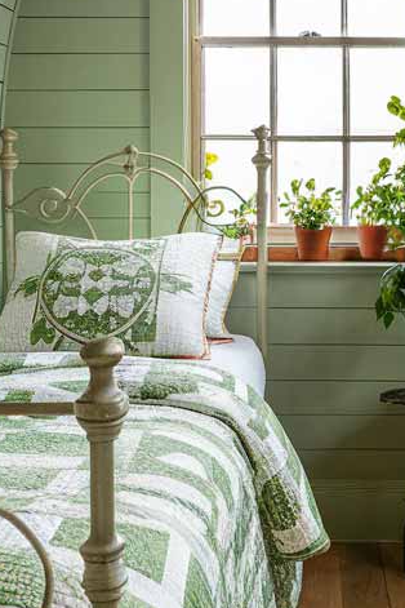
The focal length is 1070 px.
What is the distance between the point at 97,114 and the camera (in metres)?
3.66

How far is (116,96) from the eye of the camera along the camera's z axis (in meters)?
3.65

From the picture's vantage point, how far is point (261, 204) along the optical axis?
3.47 metres

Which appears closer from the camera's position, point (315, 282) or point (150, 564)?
point (150, 564)

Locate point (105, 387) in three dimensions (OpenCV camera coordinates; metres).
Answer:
(-0.11, 0.09, 1.23)

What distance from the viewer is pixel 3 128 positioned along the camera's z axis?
3.63 m

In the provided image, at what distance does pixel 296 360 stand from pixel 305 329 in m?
0.11

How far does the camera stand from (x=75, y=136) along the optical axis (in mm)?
3672

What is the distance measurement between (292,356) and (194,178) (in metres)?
0.70

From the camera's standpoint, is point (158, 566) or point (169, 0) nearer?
point (158, 566)

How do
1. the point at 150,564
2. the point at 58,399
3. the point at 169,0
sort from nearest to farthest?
the point at 150,564
the point at 58,399
the point at 169,0

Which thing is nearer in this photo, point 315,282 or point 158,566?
point 158,566

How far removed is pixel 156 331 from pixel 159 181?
88cm

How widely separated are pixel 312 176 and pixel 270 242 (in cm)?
28

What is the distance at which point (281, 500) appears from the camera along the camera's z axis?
245cm

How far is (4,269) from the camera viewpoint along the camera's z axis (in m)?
3.62

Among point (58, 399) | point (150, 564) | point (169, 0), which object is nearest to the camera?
point (150, 564)

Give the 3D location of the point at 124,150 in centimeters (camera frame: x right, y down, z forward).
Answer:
(-26, -52, 357)

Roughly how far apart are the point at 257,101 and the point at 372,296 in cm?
80

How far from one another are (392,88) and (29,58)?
1268mm

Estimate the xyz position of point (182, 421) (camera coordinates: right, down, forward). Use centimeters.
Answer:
(-4, 24, 224)

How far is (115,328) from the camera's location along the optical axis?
2945 millimetres

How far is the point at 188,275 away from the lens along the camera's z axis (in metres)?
3.08
